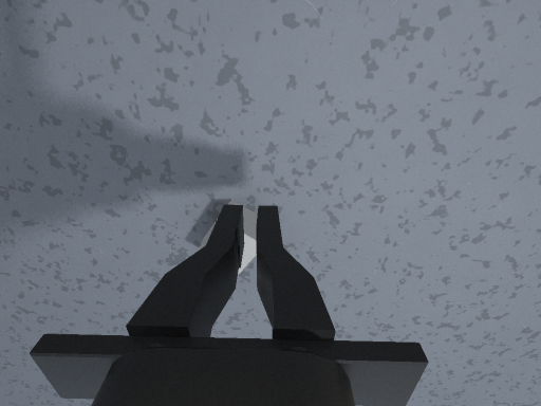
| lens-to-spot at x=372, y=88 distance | 158 mm |
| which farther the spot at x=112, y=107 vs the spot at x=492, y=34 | the spot at x=112, y=107 |
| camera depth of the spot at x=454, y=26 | 141 mm |
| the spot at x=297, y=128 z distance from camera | 171 mm |
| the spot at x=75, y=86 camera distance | 164 mm |
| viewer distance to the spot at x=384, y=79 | 155 mm |
